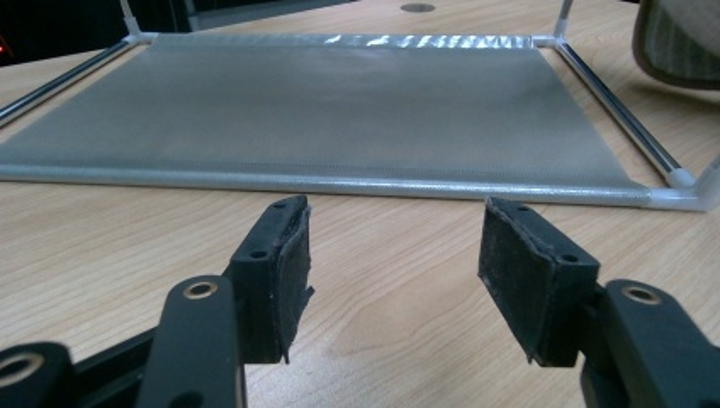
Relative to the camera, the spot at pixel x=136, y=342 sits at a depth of 65 mm.
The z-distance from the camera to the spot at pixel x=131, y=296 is 169 mm.
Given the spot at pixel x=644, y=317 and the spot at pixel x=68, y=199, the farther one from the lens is the spot at pixel x=68, y=199.
